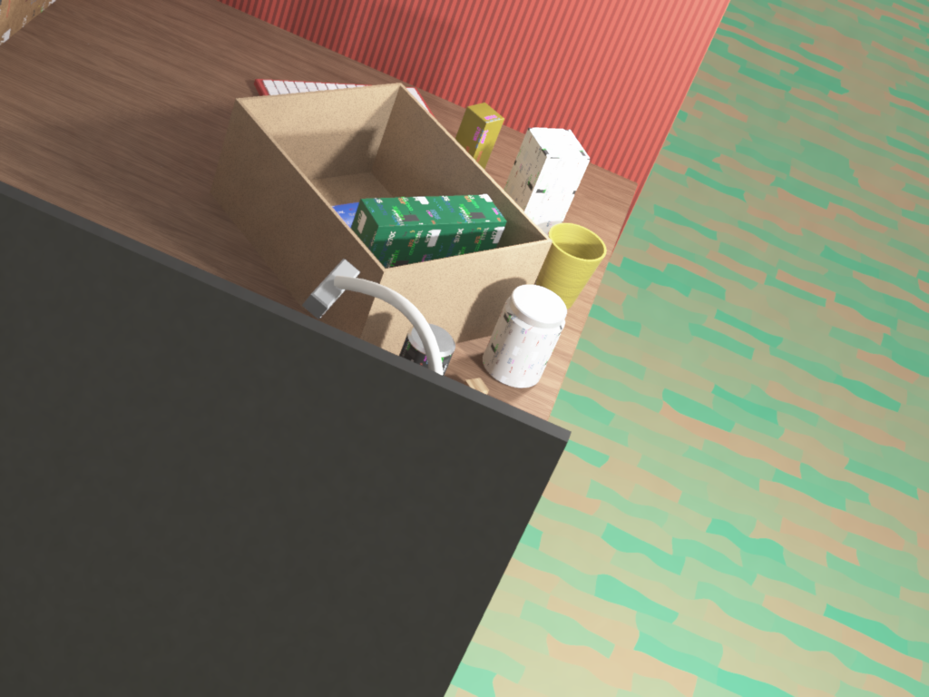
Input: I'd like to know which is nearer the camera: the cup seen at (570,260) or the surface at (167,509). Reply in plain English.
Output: The surface at (167,509) sits closer.
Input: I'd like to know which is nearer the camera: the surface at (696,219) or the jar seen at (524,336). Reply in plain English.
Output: The jar seen at (524,336) sits closer.
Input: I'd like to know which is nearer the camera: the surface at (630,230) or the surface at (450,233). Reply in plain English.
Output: The surface at (450,233) sits closer.
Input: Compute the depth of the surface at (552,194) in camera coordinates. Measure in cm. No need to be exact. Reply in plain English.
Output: It's roughly 250 cm from the lens.
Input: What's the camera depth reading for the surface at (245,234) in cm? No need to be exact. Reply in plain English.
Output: I'd say 244 cm.
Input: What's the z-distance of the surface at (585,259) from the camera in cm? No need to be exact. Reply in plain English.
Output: Looks like 256 cm.
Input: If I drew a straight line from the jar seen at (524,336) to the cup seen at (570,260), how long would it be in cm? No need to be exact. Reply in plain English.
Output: 22 cm
